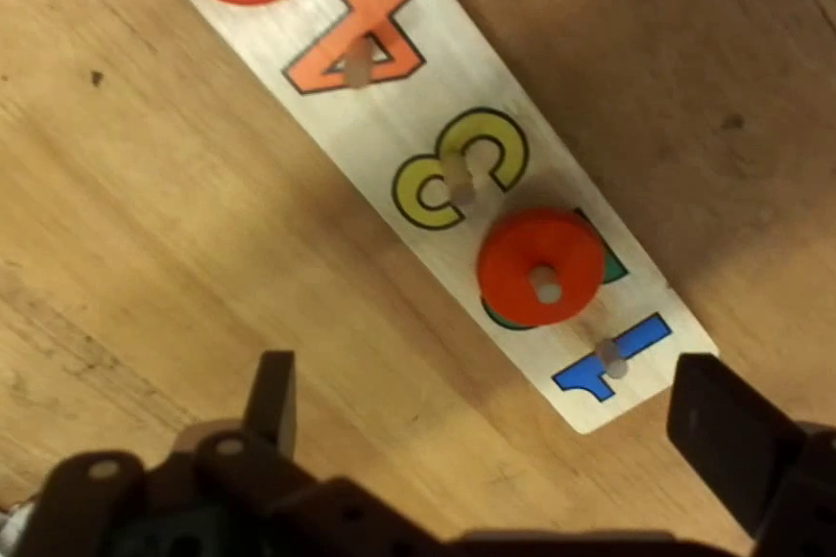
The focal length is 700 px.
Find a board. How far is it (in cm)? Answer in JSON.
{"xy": [441, 101], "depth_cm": 20.5}
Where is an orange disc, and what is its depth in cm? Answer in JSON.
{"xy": [539, 238], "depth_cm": 21.0}
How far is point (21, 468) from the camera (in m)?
0.28
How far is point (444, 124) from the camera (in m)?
0.21
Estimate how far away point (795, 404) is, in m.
0.25
